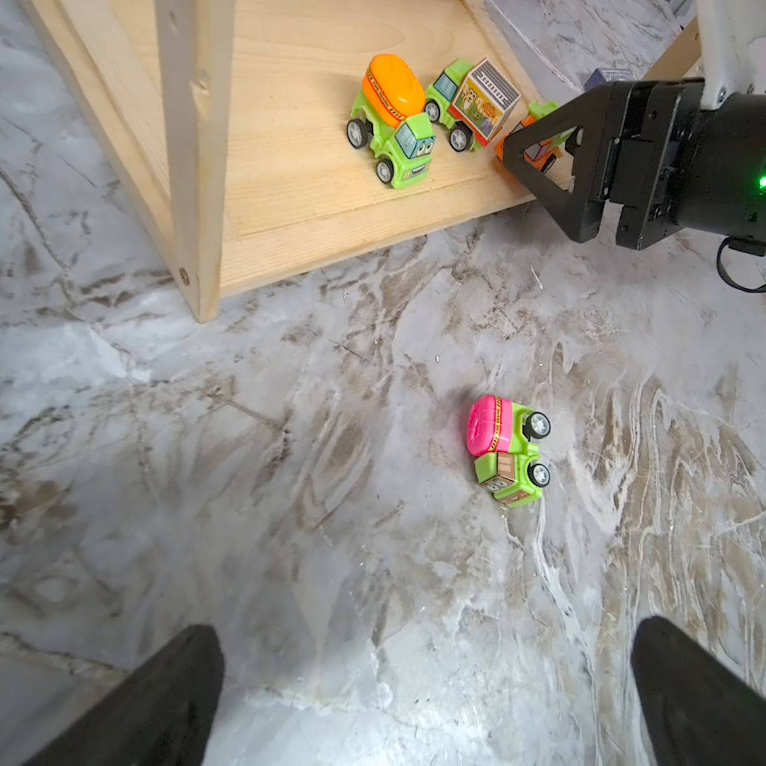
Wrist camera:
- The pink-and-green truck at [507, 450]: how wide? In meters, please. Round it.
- Somewhere near 0.03 m.
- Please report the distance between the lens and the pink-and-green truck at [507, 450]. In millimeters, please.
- Maybe 211 mm.
